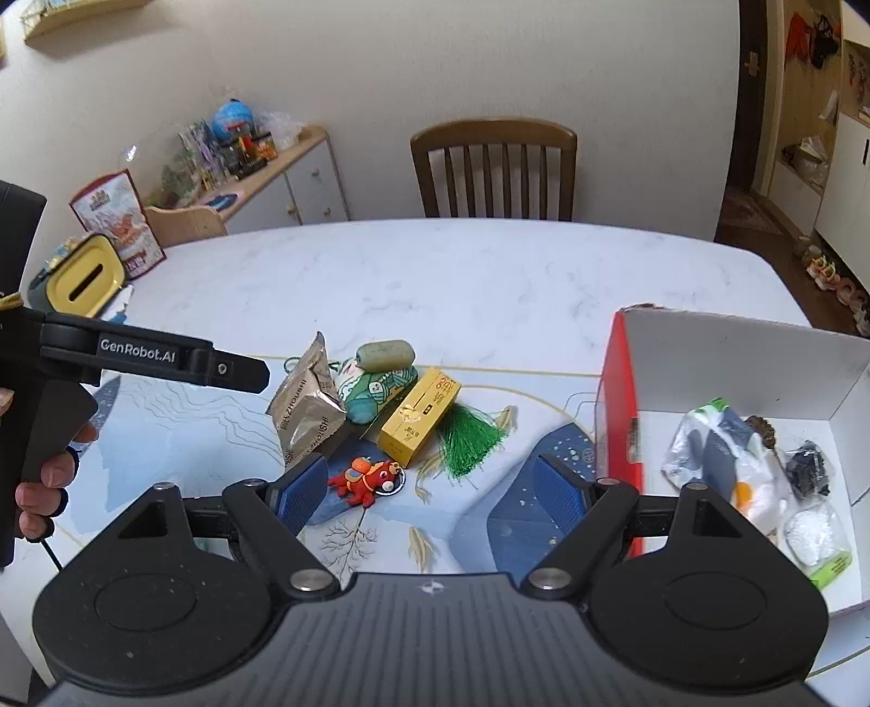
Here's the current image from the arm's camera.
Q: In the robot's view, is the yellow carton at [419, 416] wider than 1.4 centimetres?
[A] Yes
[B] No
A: A
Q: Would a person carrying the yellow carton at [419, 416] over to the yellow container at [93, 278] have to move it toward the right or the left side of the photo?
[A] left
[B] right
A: A
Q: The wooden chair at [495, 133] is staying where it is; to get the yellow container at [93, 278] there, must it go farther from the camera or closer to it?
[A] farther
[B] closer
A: A
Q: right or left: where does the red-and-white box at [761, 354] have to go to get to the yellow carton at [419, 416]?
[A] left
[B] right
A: A
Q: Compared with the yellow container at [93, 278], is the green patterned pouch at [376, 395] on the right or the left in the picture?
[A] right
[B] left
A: A
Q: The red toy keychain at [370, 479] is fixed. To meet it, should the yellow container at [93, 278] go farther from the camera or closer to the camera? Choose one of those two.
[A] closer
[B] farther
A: A
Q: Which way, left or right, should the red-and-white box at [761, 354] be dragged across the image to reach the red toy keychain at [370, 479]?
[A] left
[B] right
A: A
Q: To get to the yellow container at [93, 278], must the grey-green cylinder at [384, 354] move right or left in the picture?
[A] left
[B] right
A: A
